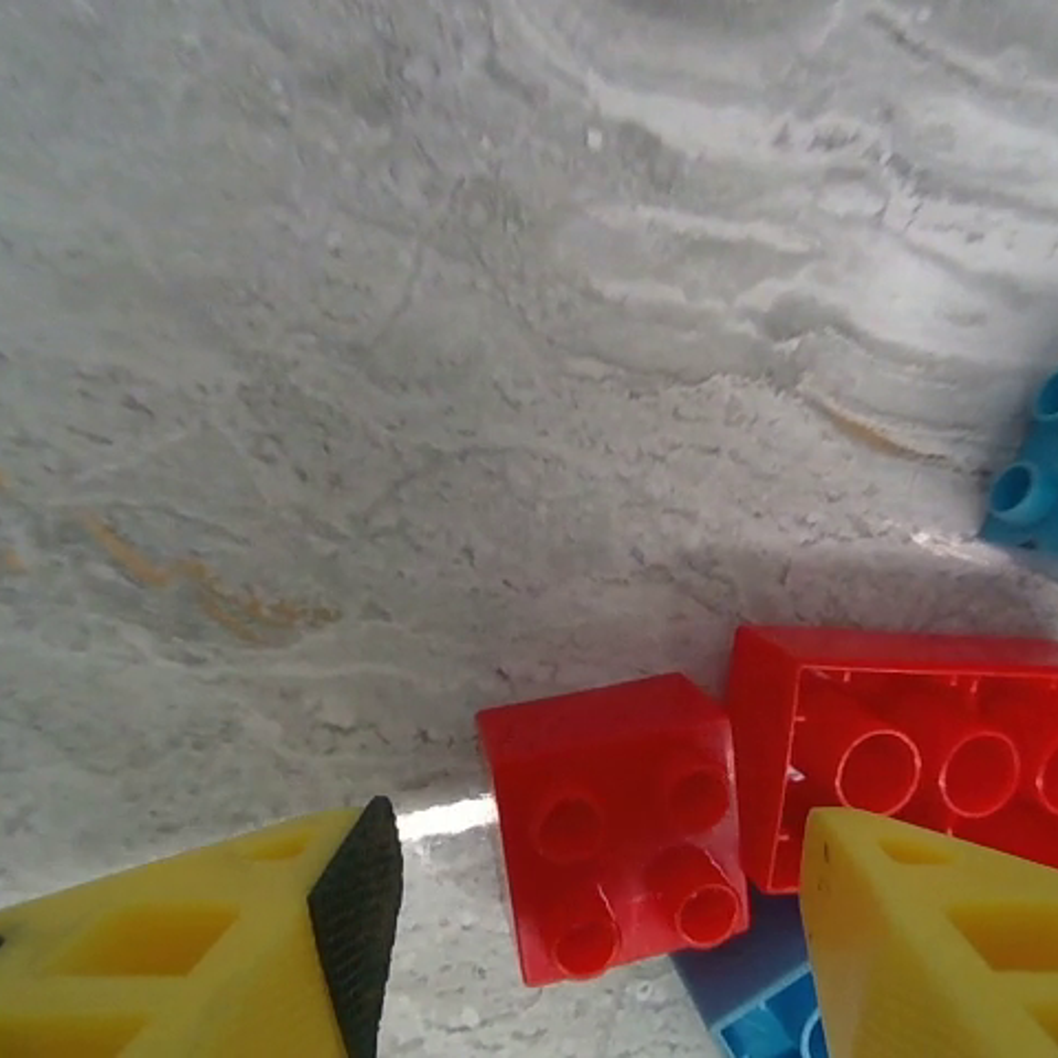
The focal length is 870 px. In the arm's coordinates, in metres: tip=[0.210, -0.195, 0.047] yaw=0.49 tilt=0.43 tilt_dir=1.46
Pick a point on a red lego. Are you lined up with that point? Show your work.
Red lego: pixel (611, 776)
Going straight down, the gripper lands at: (566, 806)
Gap right in the picture ~ 0.006 m
Gap up in the picture ~ 0.003 m
Picture right, in the arm's axes = (cos(yaw), sin(yaw)) = (cos(0.49), sin(0.49)) = (0.882, 0.471)
Picture up, in the arm's axes = (-sin(yaw), cos(yaw)) = (-0.471, 0.882)
Move = gap right * picture right + gap up * picture up = 0.006 * (0.882, 0.471) + 0.003 * (-0.471, 0.882) = (0.004, 0.005) m
Goal = tip + move = (0.210, -0.195) + (0.004, 0.005) = (0.214, -0.190) m
Length of the move = sqrt(0.004**2 + 0.005**2) = 0.006 m
Lined up (within 0.02 m)? 0.006 < 0.02, so yes
